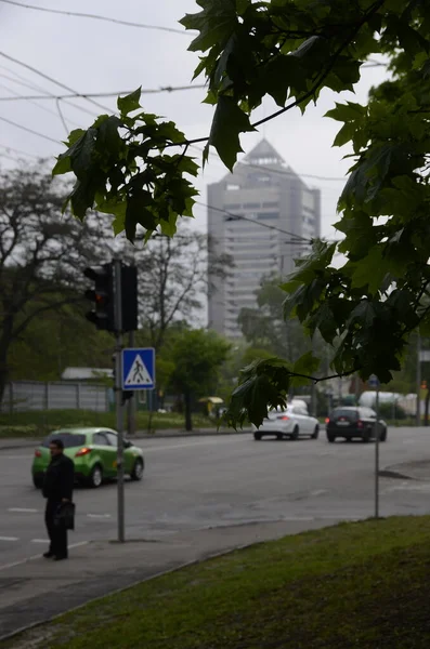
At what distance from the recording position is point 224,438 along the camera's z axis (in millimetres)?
49031

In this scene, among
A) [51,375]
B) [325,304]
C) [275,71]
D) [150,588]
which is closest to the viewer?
[275,71]

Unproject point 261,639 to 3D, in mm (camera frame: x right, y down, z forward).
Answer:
(282, 1910, 6598)

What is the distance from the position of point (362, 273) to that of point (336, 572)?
510 centimetres

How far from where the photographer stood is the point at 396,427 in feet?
229

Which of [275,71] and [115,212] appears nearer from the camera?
[275,71]

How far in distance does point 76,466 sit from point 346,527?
9.36 meters

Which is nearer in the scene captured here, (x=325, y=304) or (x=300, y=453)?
(x=325, y=304)

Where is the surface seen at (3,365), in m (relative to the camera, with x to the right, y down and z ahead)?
(-9.62, 1.85, 49.69)

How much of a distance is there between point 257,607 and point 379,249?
13.2ft

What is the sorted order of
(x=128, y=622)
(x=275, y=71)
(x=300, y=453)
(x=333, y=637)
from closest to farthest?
1. (x=275, y=71)
2. (x=333, y=637)
3. (x=128, y=622)
4. (x=300, y=453)

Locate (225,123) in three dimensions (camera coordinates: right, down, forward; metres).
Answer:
(0.04, -0.72, 3.89)

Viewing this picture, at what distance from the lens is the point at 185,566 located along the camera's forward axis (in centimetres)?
1176

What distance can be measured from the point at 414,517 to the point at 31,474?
34.6 ft

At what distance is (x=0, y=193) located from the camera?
4628cm

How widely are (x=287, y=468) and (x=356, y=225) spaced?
25.0 metres

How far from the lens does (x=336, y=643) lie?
6.15 meters

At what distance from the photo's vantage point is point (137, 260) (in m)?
52.6

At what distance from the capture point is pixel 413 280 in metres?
4.76

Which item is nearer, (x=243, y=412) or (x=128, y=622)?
(x=243, y=412)

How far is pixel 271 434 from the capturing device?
45.8 metres

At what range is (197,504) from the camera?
2089cm

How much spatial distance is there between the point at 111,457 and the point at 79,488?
4.10 ft
